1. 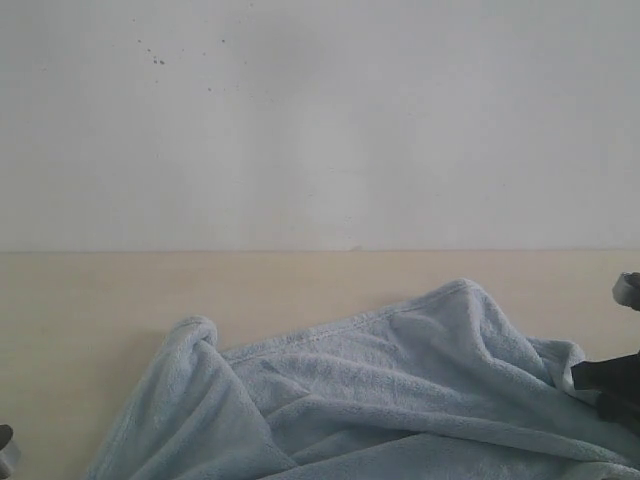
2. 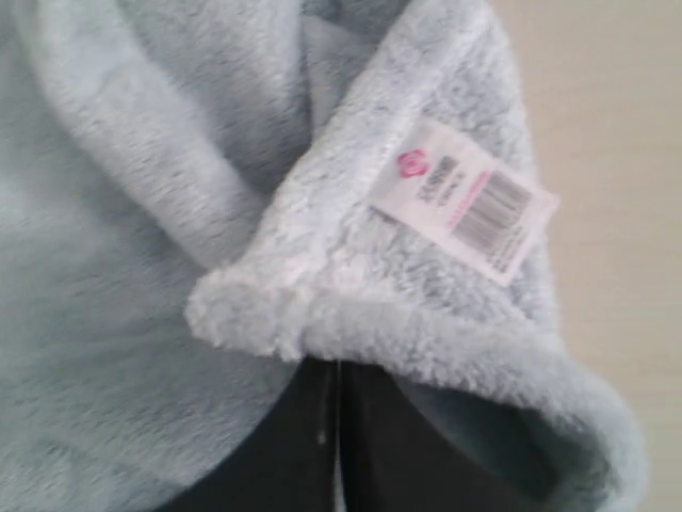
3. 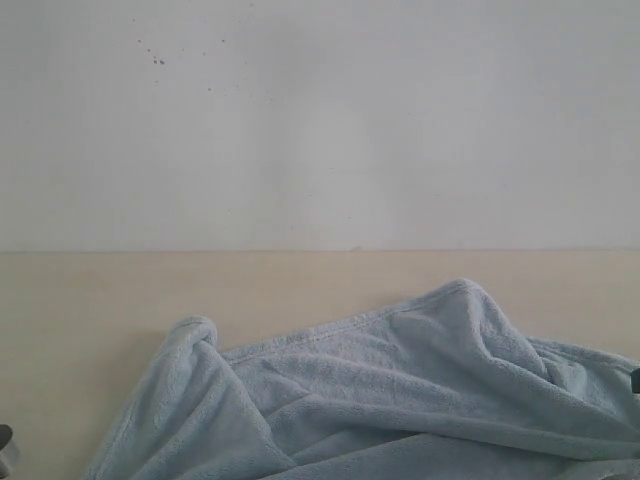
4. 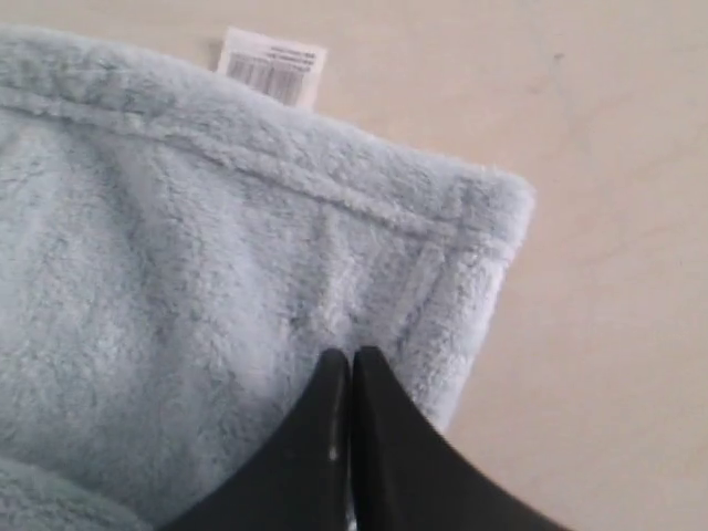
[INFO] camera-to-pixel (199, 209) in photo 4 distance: 140 millimetres
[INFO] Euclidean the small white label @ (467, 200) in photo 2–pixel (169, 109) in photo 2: 95 millimetres
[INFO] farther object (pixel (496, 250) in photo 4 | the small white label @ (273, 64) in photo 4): the small white label @ (273, 64) in photo 4
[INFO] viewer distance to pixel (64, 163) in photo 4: 152 millimetres
